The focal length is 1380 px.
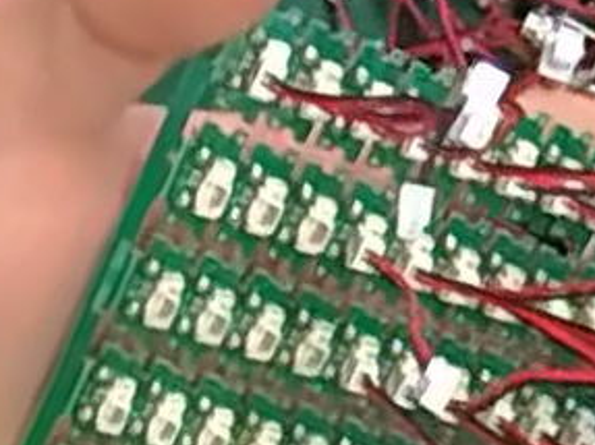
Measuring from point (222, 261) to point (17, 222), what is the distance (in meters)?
0.028

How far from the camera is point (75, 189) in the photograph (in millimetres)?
190

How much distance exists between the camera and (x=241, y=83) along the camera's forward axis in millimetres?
182

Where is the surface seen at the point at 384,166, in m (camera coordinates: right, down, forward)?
(0.012, -0.008, 0.190)

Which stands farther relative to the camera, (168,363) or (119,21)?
(168,363)

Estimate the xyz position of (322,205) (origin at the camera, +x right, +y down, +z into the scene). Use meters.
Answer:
(0.003, -0.002, 0.190)

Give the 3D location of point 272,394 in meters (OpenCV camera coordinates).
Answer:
(-0.004, 0.025, 0.204)

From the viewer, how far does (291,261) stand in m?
0.195

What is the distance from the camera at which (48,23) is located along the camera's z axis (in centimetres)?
17.5

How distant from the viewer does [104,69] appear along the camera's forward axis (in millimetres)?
179

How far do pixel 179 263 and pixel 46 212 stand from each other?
1.9 centimetres

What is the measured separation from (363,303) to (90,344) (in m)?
0.039

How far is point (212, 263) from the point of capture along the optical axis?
0.634ft

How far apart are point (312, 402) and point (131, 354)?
27mm

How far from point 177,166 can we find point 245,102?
13 mm

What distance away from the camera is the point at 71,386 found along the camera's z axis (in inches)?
7.85

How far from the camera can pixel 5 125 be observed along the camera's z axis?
0.602ft

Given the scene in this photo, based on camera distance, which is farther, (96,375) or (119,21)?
(96,375)

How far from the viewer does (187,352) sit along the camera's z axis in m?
0.199
